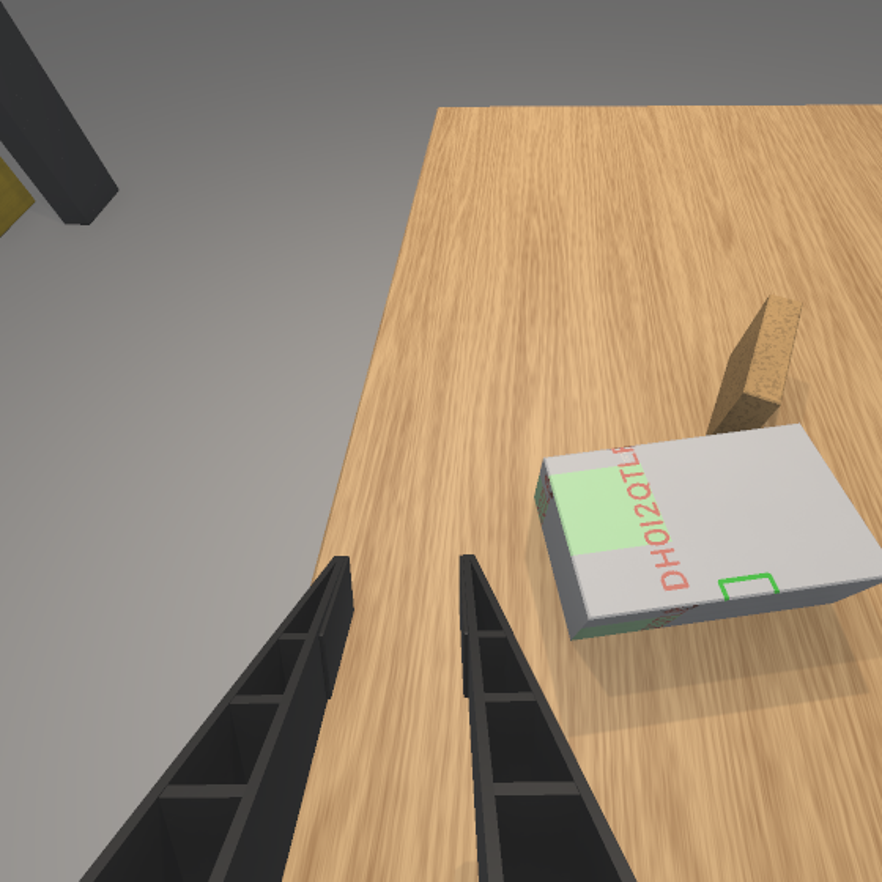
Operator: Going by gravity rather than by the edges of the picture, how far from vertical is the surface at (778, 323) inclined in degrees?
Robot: 90
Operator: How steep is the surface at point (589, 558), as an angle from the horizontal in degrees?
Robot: 0
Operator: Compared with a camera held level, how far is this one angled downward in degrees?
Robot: 57
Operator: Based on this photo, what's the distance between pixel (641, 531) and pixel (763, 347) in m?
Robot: 0.12
